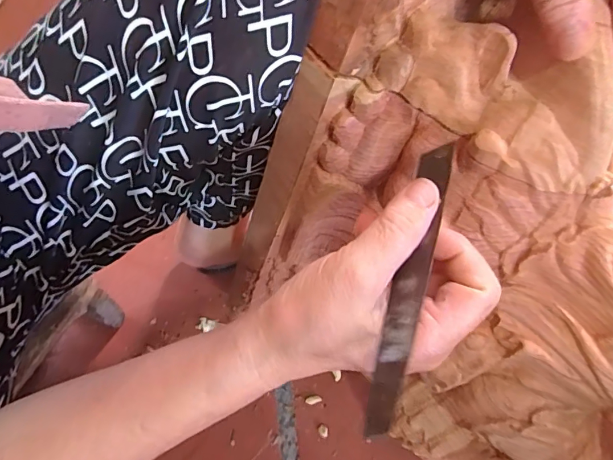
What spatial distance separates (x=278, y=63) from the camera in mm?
254

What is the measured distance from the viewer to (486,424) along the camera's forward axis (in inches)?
11.92

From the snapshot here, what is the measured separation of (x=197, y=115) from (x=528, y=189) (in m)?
0.190

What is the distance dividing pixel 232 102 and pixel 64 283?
22.3 centimetres

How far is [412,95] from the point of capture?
0.248 metres

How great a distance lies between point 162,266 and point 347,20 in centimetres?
46.7

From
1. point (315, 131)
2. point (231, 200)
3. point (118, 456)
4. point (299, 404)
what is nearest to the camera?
point (118, 456)

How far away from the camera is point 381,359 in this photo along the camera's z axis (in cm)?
18.8

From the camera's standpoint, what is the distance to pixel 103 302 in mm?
503

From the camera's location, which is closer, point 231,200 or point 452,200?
point 452,200

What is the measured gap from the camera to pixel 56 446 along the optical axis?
0.227 meters

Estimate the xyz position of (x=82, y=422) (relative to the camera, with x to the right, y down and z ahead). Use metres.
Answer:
(-0.113, 0.097, 0.229)

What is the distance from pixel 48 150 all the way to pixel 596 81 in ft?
1.062

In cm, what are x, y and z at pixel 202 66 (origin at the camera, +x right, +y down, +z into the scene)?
(-5.8, -9.1, 25.3)

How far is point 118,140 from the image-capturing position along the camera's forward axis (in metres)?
0.281

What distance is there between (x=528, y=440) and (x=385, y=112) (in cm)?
22.2

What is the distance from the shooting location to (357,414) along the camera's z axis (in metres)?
0.501

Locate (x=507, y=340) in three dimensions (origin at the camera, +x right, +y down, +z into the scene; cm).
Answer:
(12.1, 6.6, 27.3)

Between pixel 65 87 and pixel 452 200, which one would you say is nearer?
pixel 452 200

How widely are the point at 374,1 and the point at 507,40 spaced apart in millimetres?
69

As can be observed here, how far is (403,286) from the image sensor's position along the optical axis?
20.2 cm

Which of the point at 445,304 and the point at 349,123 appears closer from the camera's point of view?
the point at 445,304

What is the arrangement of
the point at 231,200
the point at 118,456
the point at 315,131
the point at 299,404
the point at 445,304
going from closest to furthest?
the point at 445,304
the point at 118,456
the point at 315,131
the point at 231,200
the point at 299,404
